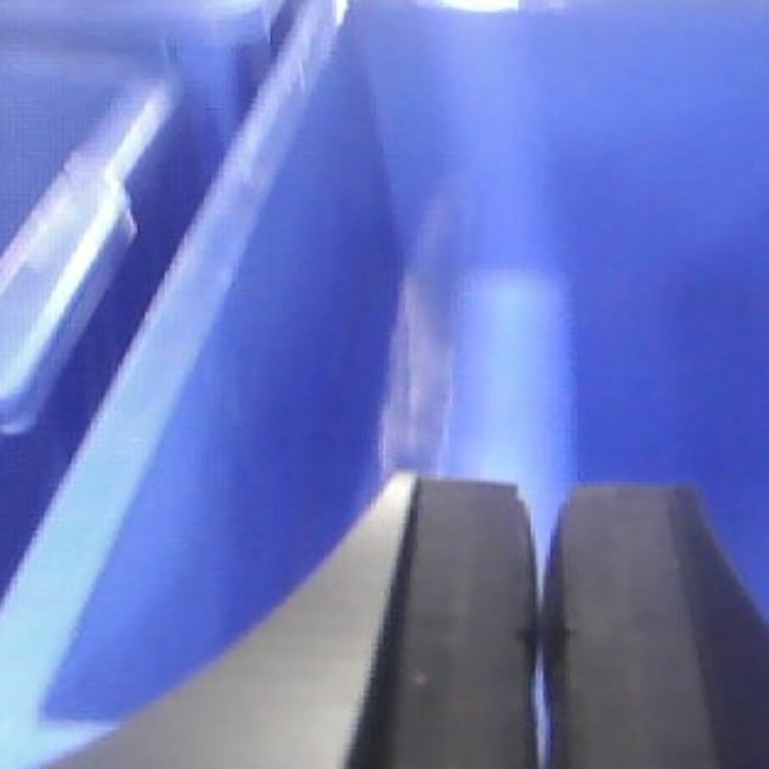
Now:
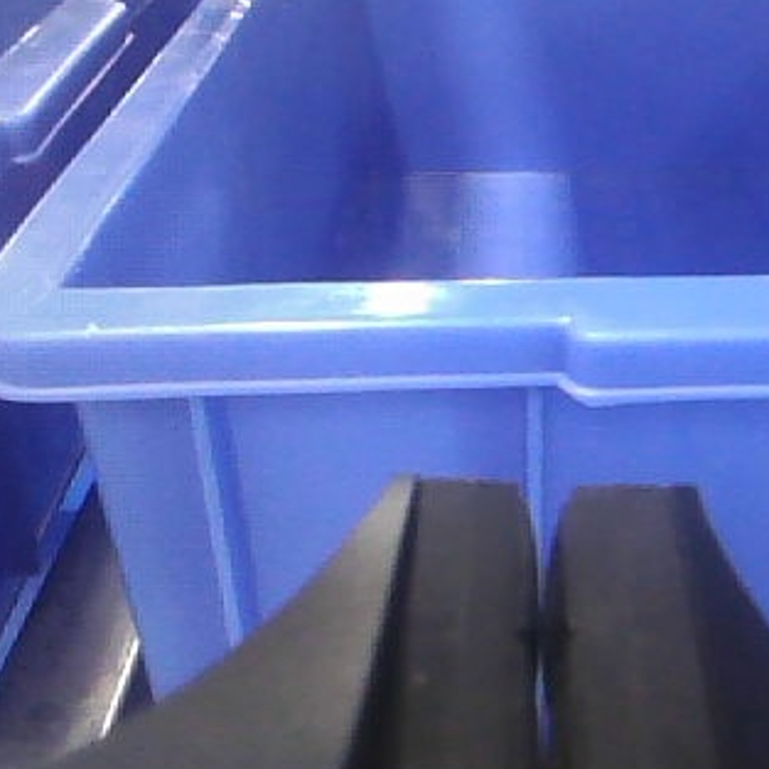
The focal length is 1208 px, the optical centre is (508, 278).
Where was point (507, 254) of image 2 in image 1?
[501, 393]
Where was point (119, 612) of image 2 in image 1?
out of view
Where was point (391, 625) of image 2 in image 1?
on the gripper
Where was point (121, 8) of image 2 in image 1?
[125, 199]
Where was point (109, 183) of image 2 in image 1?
[97, 529]
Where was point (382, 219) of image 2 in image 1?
[377, 342]
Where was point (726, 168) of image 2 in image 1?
[728, 296]
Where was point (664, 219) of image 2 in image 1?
[662, 359]
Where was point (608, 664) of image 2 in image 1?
on the gripper
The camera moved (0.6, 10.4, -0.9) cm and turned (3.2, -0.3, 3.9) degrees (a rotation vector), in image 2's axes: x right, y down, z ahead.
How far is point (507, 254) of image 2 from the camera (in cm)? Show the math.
Same point in image 1: (501, 393)
Lens distortion: small
With the camera's turn undone = (501, 393) rotated by (-3.2, 0.3, -3.9) degrees = (517, 461)
Shift in y = 461 - 254 = 207 px
Pixels from centre = 461 - 278 = 183 px
Depth = (focal length × move down - pixels from centre × move ahead) / shift = (1208 × 10.4 - 183 × (-0.9)) / 207 = (12563.2 - (-164.7)) / 207 = 12727.9 / 207 = 61.5 cm
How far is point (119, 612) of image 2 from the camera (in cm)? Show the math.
Same point in image 1: out of view, so can't triangulate
Depth by eye ≈ 35.1 cm
